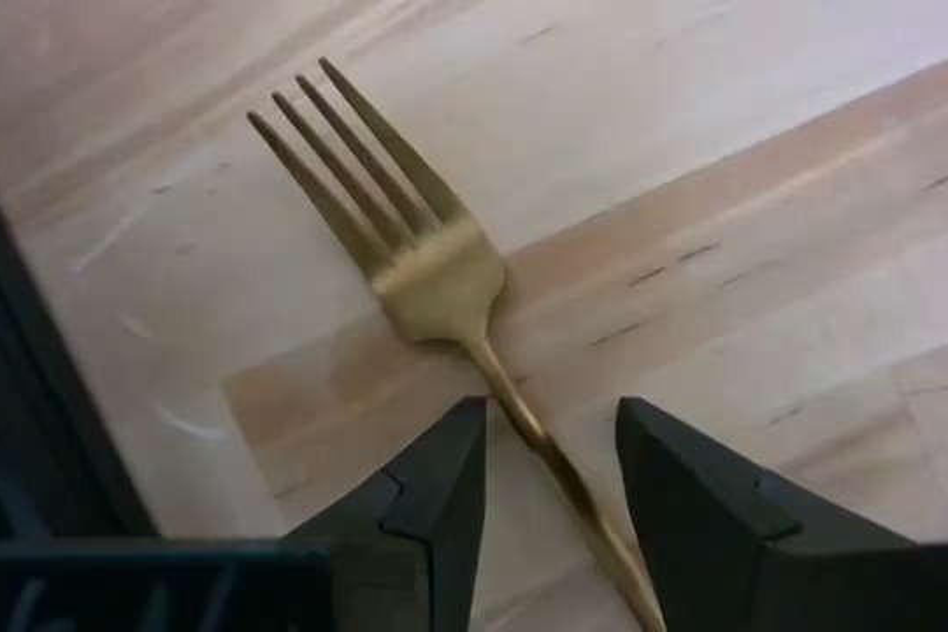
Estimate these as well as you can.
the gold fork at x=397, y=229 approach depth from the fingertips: 0.8 centimeters
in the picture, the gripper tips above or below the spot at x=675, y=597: above
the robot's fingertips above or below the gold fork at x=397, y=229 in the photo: below
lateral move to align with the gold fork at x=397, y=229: 3.0 centimeters to the left
